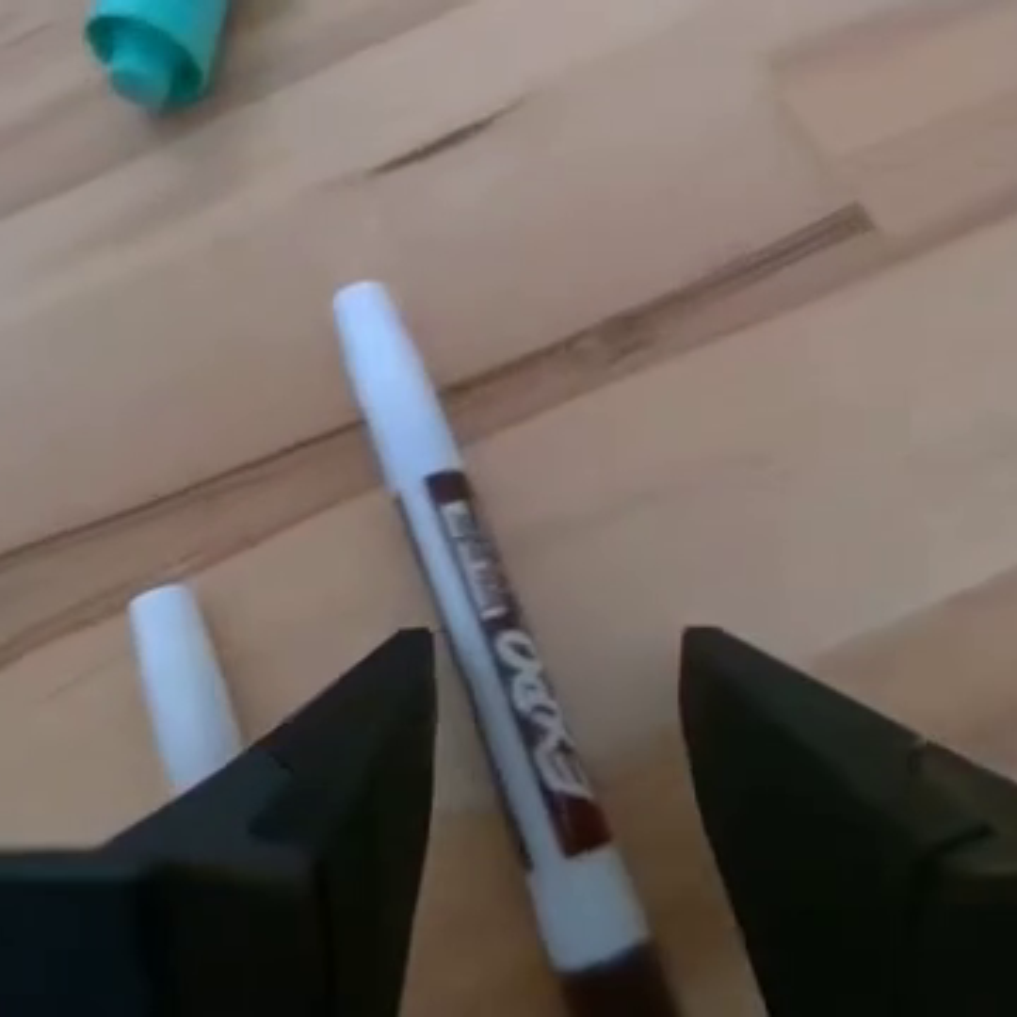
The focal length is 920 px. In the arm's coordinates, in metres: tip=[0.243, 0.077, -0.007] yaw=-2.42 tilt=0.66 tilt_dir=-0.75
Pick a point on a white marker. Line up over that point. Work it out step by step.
White marker: pixel (481, 628)
Going straight down, the gripper lands at: (566, 680)
Error right in the picture: about -0.010 m
Error up in the picture: about 0.005 m
Picture right, in the arm's axes = (cos(yaw), sin(yaw)) = (cos(-2.42), sin(-2.42)) = (-0.751, -0.661)
Picture up, in the arm's axes = (-sin(yaw), cos(yaw)) = (0.661, -0.751)
Move = error right * picture right + error up * picture up = -0.010 * (-0.751, -0.661) + 0.005 * (0.661, -0.751) = (0.011, 0.003) m
Goal = tip + move = (0.243, 0.077) + (0.011, 0.003) = (0.254, 0.080) m
Distance to move = sqrt(0.011^2 + 0.003^2) = 0.011 m
Lined up before the move (within 0.02 m)? 0.011 < 0.02, so yes
